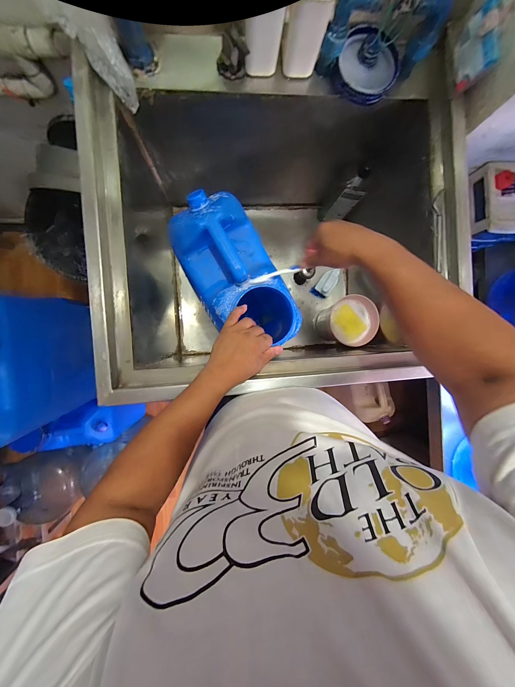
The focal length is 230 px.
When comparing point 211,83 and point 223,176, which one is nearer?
point 211,83

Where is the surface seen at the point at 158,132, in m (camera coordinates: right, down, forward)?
(-0.229, -0.485, 0.535)

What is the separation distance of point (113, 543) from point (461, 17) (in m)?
0.960

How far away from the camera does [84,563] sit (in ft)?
0.668

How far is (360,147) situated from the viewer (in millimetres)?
606

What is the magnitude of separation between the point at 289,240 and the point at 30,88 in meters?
0.737

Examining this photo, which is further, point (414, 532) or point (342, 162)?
point (342, 162)

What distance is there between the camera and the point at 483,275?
71.7 cm

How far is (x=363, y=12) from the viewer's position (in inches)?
14.37

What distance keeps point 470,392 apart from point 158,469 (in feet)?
1.203

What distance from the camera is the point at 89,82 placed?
15.49 inches

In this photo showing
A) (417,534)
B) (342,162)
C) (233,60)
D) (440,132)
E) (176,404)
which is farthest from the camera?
(342,162)

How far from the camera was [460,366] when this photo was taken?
248mm

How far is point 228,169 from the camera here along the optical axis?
754 millimetres

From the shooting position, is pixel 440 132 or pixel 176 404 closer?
pixel 176 404

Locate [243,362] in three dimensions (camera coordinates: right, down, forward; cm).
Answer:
(-2.3, 3.1, 38.1)

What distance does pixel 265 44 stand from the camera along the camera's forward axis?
15.85 inches

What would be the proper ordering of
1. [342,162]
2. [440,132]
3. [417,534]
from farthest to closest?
1. [342,162]
2. [440,132]
3. [417,534]

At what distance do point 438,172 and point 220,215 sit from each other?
44.9 centimetres

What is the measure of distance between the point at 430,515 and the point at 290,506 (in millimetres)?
111

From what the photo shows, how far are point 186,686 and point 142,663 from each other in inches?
1.13

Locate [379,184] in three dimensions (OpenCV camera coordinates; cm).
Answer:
(33.1, -43.0, 62.8)

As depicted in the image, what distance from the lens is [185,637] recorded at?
0.455 feet
